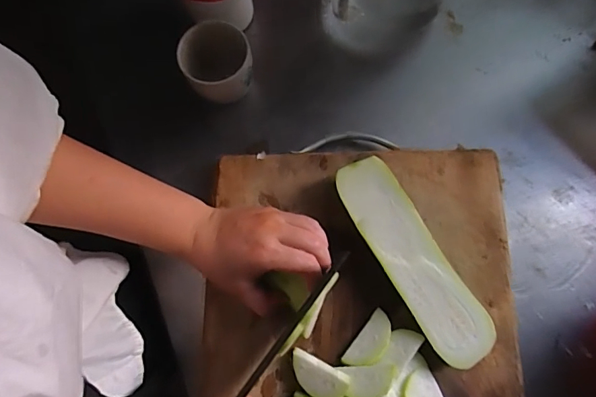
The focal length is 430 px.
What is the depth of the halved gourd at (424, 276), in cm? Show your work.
Edges: (347, 165), (481, 360)
Real size ≈ 23.7 cm
Size in the image = √((481 - 347)² + (360 - 165)²) = 237 px
Depth = focal length · real size / size in the image = 430 · 23.7 / 237 = 43.0 cm
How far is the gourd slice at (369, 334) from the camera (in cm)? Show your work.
Edges: (383, 311), (345, 365)
Real size ≈ 6.4 cm
Size in the image = √((383 - 345)² + (365 - 311)²) = 66 px
Depth = focal length · real size / size in the image = 430 · 6.4 / 66 = 41.7 cm
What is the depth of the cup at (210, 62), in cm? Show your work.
Edges: (215, 21), (215, 103)
Real size ≈ 9.3 cm
Size in the image = 103 - 21 = 82 px
Depth = focal length · real size / size in the image = 430 · 9.3 / 82 = 48.8 cm
